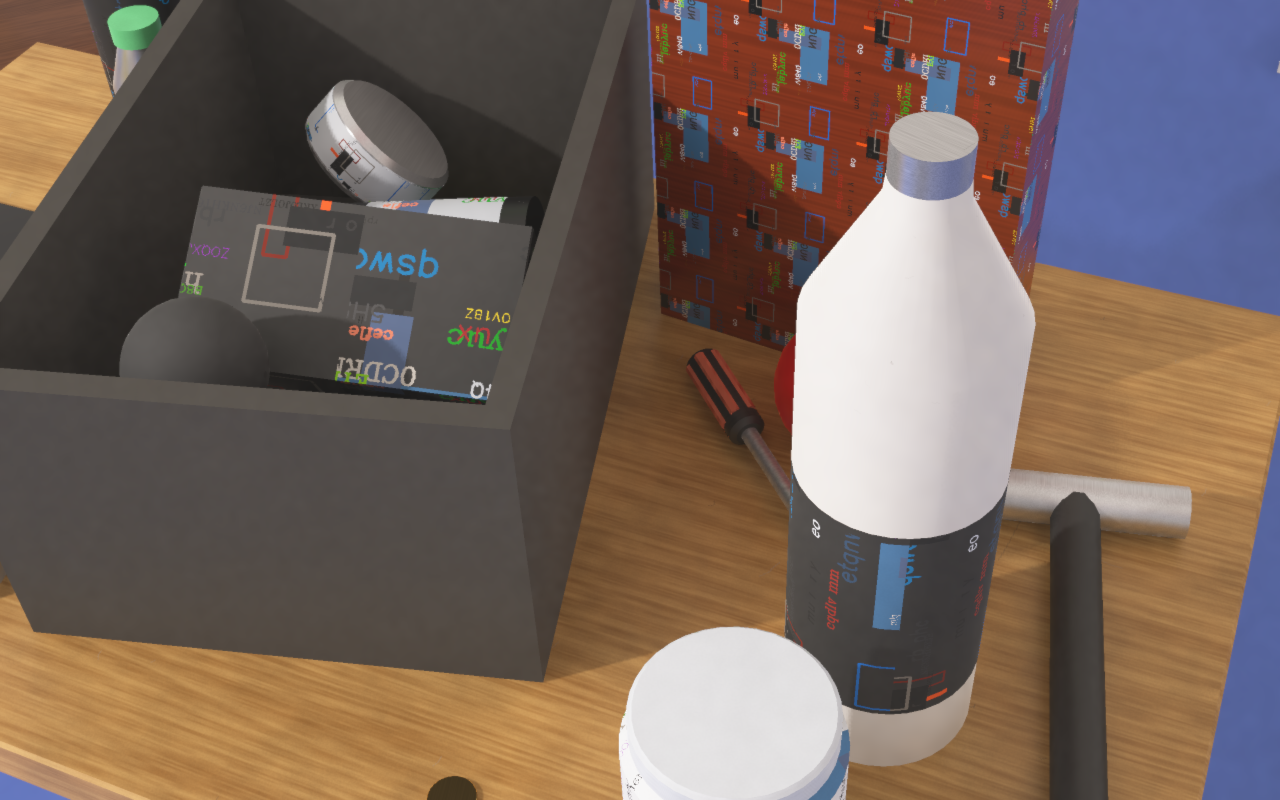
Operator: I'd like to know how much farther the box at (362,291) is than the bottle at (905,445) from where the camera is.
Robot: 19.1 centimeters
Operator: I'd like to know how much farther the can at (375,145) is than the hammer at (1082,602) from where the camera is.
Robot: 15.3 centimeters
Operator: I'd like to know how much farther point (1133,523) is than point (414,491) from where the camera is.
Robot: 12.1 centimeters
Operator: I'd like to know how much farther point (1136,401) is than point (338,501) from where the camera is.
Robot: 19.4 centimeters
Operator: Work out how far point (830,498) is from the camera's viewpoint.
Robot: 62.5 centimeters
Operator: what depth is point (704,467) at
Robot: 86.9 centimeters
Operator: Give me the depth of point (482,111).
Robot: 99.2 centimeters
